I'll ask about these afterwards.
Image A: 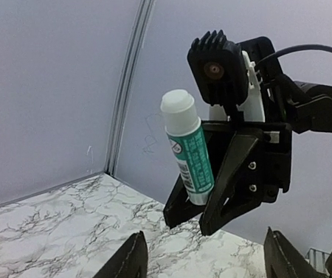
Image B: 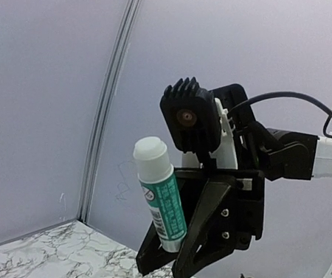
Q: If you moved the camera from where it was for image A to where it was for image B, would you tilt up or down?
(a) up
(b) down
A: (a)
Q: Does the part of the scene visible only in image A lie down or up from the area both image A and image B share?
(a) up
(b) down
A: (b)
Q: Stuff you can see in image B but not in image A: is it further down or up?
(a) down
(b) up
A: (b)
